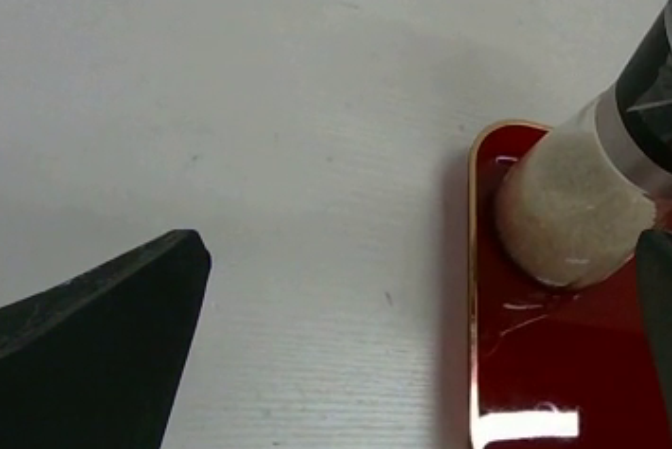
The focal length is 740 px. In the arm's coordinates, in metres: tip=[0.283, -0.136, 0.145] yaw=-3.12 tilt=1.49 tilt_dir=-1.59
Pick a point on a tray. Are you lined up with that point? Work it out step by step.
Tray: pixel (570, 421)
Going straight down, the gripper lands at: (271, 419)
Gap right in the image ≈ 0.116 m
Gap up in the image ≈ 0.010 m
Image right, in the arm's axes = (cos(yaw), sin(yaw)) = (cos(-3.12), sin(-3.12)) = (-1.000, -0.022)
Image up, in the arm's axes = (-sin(yaw), cos(yaw)) = (0.022, -1.000)
Move = gap right × image right + gap up × image up = 0.116 × (-1.000, -0.022) + 0.010 × (0.022, -1.000) = (-0.116, -0.013) m
New position = tip + move = (0.283, -0.136) + (-0.116, -0.013) = (0.167, -0.149) m
Distance to move = √((-0.116)² + (-0.013)²) = 0.117 m
Lined up (within 0.02 m)? 0.117 ≥ 0.02, so no
